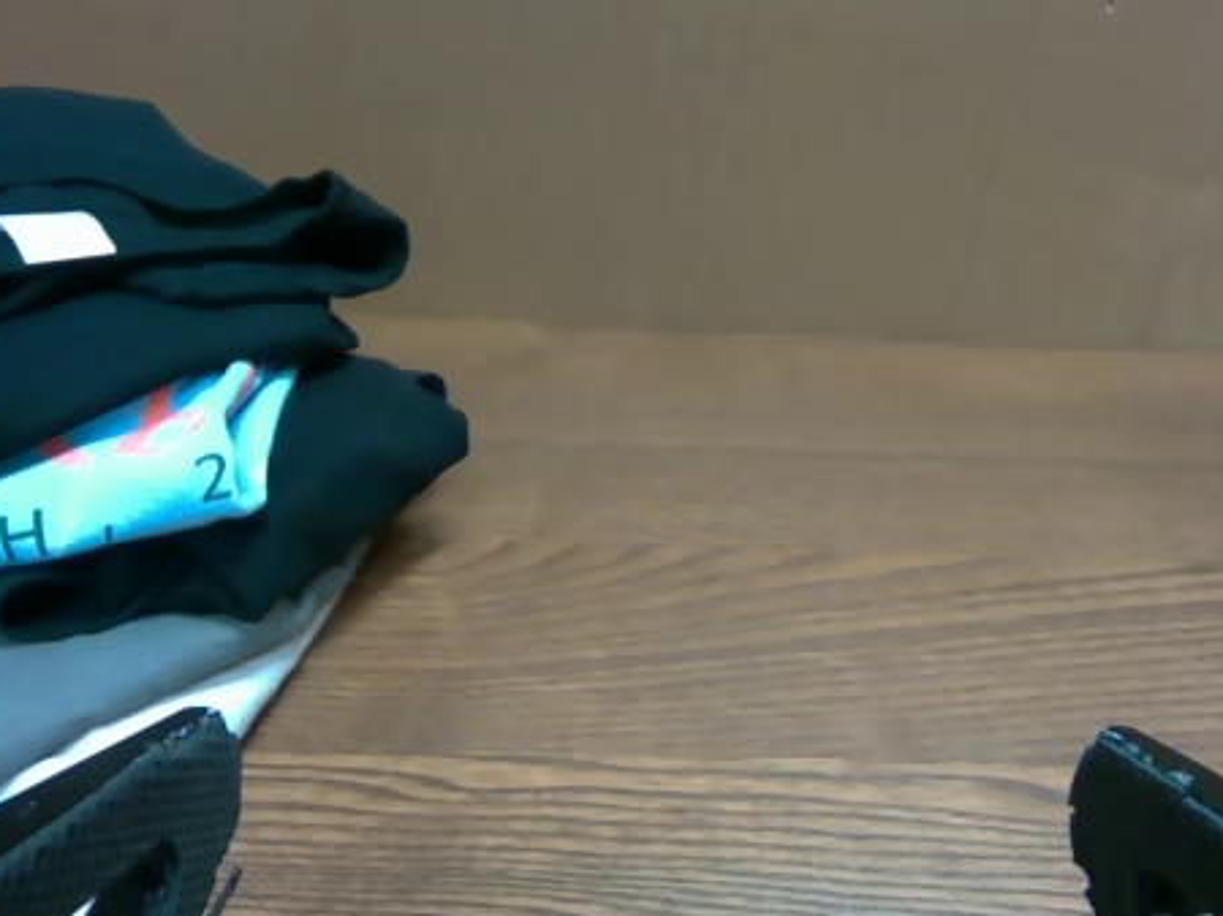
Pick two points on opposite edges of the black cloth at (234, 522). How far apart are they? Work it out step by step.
Real span ≈ 16.0 cm
Endpoints: (26, 638), (447, 405)
Span in pixels = √((447 - 26)² + (638 - 405)²) = 481 px
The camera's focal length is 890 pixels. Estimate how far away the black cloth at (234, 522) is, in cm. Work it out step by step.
Depth = focal length × real span / span in pixels = 890 × 16.0 / 481 = 29.6 cm
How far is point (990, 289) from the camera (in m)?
0.61
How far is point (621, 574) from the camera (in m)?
0.38
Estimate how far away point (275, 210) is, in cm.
34.2
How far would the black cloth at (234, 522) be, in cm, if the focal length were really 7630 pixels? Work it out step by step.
Depth = focal length × real span / span in pixels = 7630 × 16.0 / 481 = 253.8 cm
